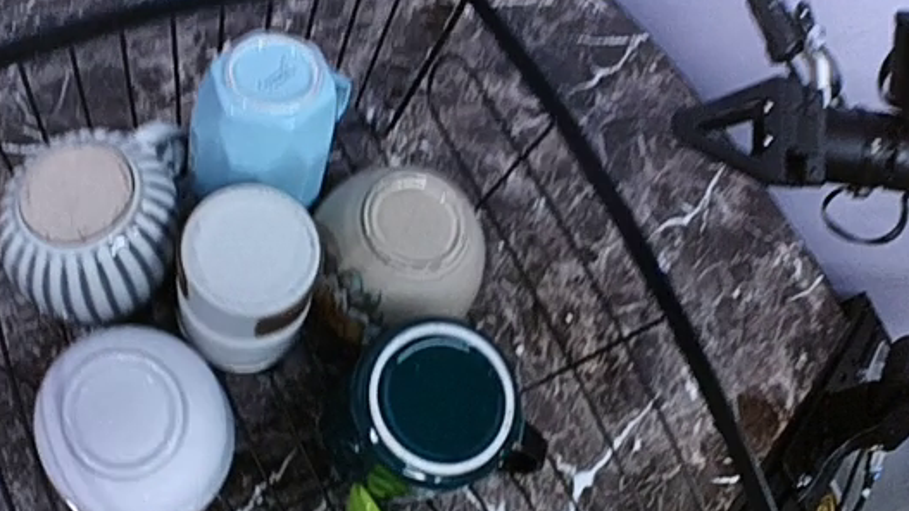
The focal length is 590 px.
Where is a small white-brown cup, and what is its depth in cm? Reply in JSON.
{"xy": [250, 275], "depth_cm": 25.2}
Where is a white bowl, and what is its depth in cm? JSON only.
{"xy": [131, 427], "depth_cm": 24.1}
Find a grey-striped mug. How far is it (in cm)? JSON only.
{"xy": [83, 227], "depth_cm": 23.7}
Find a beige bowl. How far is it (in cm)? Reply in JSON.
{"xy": [402, 246], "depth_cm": 30.8}
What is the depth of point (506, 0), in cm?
54.2
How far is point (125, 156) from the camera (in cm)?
25.8
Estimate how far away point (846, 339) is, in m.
0.557
